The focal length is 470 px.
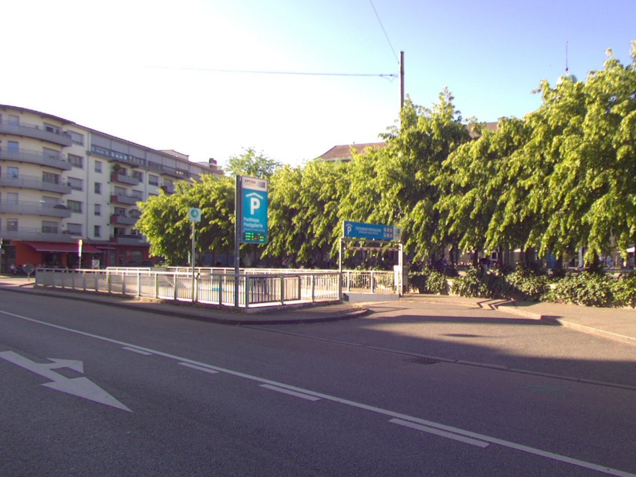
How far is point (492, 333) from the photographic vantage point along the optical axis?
9957 mm

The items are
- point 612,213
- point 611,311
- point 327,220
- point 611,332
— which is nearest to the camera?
point 611,332

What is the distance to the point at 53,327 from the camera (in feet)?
37.3

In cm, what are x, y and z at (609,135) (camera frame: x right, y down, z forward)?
(822, -281, 1261)

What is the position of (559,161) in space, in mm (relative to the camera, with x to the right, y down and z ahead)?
(7904, -2462, 14761)

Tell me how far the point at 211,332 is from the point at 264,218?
497 cm

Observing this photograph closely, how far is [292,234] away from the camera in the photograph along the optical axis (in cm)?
2879

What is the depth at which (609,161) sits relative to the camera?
13506 millimetres

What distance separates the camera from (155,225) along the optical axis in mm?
36441

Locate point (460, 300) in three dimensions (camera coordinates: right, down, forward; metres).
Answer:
(5.39, 2.27, 17.21)

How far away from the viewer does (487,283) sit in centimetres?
1695

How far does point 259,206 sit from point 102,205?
57785 millimetres

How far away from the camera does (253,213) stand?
14.8m

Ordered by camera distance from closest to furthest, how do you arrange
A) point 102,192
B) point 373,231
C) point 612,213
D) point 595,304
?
point 612,213 < point 595,304 < point 373,231 < point 102,192

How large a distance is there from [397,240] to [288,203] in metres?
11.1

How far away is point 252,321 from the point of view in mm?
12058

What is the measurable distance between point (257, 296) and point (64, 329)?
4858 mm

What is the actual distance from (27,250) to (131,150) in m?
21.0

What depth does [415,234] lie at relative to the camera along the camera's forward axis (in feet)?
64.9

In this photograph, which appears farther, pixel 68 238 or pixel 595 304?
pixel 68 238

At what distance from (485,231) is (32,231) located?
55188mm

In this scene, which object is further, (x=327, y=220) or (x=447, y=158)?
(x=327, y=220)
